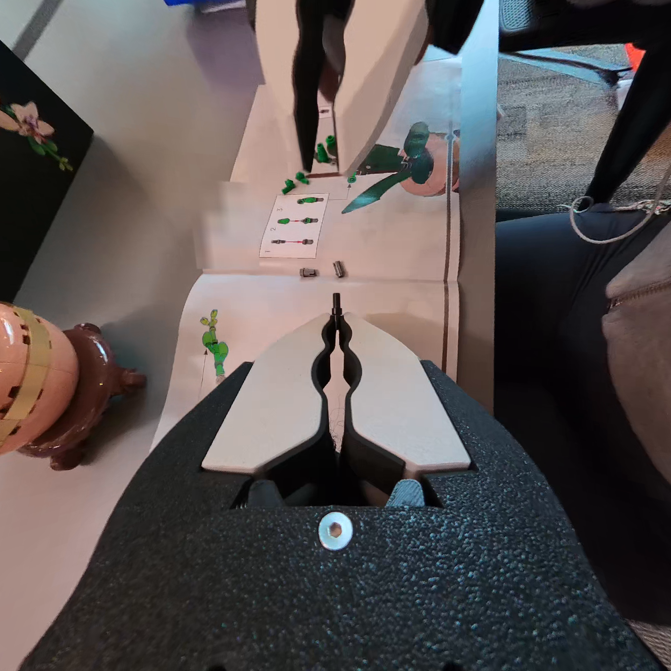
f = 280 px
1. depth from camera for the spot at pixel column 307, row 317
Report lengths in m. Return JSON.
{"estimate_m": 0.18}
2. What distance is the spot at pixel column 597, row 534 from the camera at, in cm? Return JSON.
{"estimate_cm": 22}
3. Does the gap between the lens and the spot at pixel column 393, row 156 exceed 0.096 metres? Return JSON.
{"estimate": true}
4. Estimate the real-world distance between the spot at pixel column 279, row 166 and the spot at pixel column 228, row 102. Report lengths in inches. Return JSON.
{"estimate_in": 4}
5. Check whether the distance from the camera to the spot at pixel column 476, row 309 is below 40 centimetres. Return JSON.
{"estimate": true}
